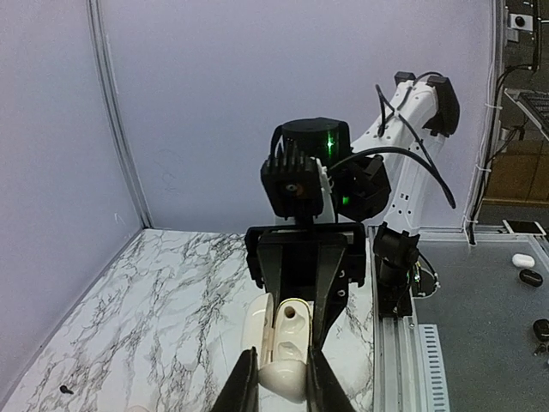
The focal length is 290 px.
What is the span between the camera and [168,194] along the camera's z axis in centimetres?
87.9

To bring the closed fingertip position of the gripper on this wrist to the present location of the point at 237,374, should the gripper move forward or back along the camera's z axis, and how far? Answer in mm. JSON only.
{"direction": "back", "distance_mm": 18}

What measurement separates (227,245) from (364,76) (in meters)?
0.55

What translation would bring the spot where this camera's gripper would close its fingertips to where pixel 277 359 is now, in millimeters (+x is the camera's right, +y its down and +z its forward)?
(-2, 30, 56)

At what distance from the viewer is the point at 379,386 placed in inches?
15.55

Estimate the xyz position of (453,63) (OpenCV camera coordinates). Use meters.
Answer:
(0.397, -0.338, 0.522)

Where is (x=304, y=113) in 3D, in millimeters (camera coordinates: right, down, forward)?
(58, -236, 670)

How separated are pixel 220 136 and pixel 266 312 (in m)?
0.65

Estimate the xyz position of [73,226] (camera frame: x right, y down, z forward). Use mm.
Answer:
(-550, 38, 637)

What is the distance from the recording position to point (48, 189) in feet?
1.82

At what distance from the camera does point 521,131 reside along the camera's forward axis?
53.1cm

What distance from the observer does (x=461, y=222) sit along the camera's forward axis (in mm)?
705

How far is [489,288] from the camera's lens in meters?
0.52

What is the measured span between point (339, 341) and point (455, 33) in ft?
2.29

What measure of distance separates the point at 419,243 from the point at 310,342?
636 mm

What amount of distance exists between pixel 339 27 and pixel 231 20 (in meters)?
0.26

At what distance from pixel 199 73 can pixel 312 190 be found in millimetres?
628

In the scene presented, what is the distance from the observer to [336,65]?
0.59 m

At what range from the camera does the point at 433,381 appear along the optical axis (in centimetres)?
38.1

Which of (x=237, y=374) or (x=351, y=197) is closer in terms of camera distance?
(x=237, y=374)

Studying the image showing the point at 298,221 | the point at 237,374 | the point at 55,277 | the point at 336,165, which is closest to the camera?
the point at 237,374

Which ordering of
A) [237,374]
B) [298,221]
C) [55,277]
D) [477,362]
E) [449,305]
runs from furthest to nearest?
[55,277], [449,305], [477,362], [298,221], [237,374]

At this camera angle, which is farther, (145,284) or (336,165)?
(145,284)

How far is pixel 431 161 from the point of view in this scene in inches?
17.29

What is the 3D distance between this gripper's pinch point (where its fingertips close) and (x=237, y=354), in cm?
44.6

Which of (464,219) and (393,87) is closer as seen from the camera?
(393,87)

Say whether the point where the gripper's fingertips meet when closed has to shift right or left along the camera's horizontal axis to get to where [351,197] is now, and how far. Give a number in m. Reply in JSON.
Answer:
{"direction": "right", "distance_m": 0.080}
